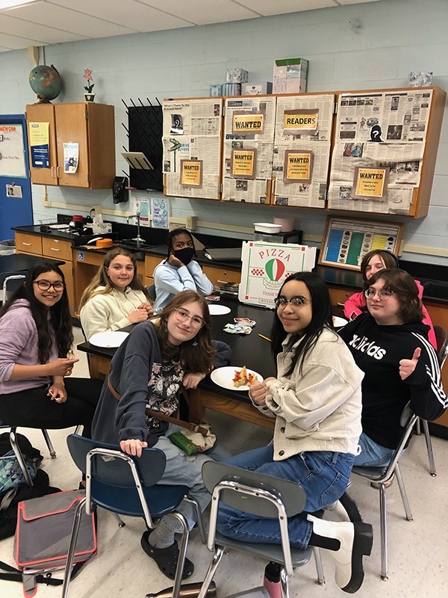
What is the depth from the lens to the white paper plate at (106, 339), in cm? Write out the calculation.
Edge pixels: (88, 339), (124, 339)
Real size across the line of sight ≈ 17.3 cm
Size in pixels = 124 - 88 = 36 px
Focal length ≈ 450 px
Distance = focal length × real size / size in pixels = 450 × 17.3 / 36 = 216.2 cm
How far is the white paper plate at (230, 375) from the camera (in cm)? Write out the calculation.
Edge pixels: (210, 377), (263, 379)
Real size across the line of sight ≈ 21.8 cm
Size in pixels = √((263 - 210)² + (379 - 377)²) = 53 px
Distance = focal length × real size / size in pixels = 450 × 21.8 / 53 = 185.1 cm
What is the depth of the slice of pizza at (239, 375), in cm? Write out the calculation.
Edge pixels: (241, 367), (241, 386)
Real size across the line of sight ≈ 7.5 cm
Size in pixels = 386 - 367 = 19 px
Distance = focal length × real size / size in pixels = 450 × 7.5 / 19 = 177.6 cm
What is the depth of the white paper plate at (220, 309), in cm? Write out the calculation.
Edge pixels: (208, 309), (230, 309)
Real size across the line of sight ≈ 13.0 cm
Size in pixels = 230 - 208 = 22 px
Distance = focal length × real size / size in pixels = 450 × 13.0 / 22 = 265.9 cm
